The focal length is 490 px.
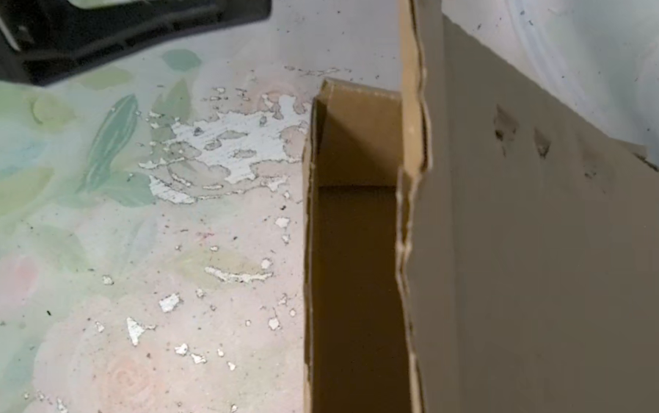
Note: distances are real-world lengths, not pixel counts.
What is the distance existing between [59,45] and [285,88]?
18.2cm

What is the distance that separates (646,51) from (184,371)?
33.3cm

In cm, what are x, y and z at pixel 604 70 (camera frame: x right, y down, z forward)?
(17.3, -8.0, 30.4)

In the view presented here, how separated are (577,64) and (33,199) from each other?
1.152ft

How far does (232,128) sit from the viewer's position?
0.348 m

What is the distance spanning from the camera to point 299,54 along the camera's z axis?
0.359 metres

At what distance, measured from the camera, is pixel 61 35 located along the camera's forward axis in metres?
0.180

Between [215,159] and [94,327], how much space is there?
11.7 cm

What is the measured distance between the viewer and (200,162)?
0.344 meters

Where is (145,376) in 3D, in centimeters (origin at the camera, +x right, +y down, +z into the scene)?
(-10.2, 9.2, 29.7)

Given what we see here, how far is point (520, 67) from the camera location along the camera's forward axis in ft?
1.042

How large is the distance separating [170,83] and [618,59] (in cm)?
28.9

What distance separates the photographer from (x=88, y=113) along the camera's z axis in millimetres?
378

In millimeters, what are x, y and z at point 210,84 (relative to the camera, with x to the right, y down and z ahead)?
(-72, -69, 365)

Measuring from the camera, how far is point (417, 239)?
0.092 m

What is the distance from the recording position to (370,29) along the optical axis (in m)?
0.355

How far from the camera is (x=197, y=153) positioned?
34.7 cm

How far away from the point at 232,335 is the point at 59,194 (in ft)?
0.479
